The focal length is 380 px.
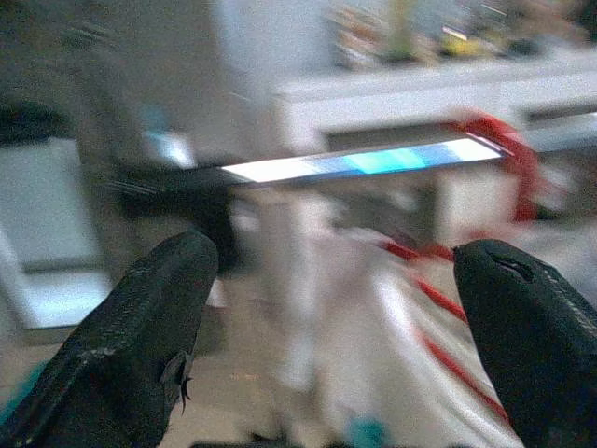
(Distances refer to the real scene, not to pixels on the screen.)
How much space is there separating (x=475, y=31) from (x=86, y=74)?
3.030 ft

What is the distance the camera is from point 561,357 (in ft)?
0.205

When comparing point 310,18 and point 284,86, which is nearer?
point 284,86

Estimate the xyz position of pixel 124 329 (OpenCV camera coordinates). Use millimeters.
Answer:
(-29, 17, 62)

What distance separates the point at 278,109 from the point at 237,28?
16.24 inches

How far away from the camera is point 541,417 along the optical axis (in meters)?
0.068

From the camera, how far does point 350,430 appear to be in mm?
387

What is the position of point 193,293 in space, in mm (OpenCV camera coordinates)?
(-23, 15, 79)

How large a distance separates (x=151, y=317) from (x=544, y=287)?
0.239 feet

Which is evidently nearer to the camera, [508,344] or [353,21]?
[508,344]

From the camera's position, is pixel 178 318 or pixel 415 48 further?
pixel 415 48

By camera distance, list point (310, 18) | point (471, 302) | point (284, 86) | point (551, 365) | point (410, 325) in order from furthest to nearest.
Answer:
point (310, 18) → point (284, 86) → point (410, 325) → point (471, 302) → point (551, 365)

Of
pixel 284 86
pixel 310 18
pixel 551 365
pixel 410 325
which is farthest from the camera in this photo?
pixel 310 18

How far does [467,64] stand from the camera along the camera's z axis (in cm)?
75.4

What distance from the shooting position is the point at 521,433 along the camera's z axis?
0.245 feet

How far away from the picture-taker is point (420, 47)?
36.28 inches

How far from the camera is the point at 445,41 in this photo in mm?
913

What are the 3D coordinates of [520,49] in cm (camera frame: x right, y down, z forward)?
(42.6, -34.1, 73.7)

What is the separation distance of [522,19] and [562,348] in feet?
3.484

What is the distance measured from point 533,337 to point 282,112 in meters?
0.669

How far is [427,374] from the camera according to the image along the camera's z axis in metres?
0.237

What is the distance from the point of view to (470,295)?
92 mm
